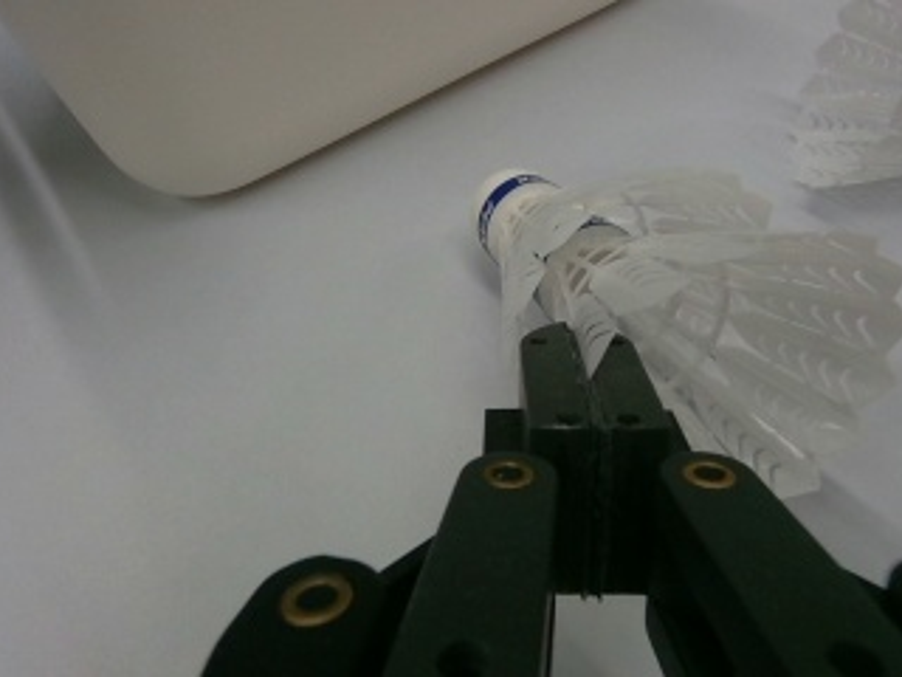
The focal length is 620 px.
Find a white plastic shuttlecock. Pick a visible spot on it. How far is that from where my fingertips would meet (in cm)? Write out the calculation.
Where the fingertips would meet: pixel (566, 373), depth ~ 11.2 cm
White plastic shuttlecock: pixel (756, 314), depth ~ 11.8 cm
Ahead = object depth - fingertip depth = 11.8 - 11.2 = 0.6 cm
Right of the fingertips ~ 3.7 cm
Down from the fingertips ~ -1.1 cm
Distance = sqrt(ahead**2 + right**2 + down**2) = sqrt(0.6**2 + 3.7**2 + (-1.1)**2) = 3.9 cm
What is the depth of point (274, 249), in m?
0.190
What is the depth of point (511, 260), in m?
0.140
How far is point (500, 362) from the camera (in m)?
0.157
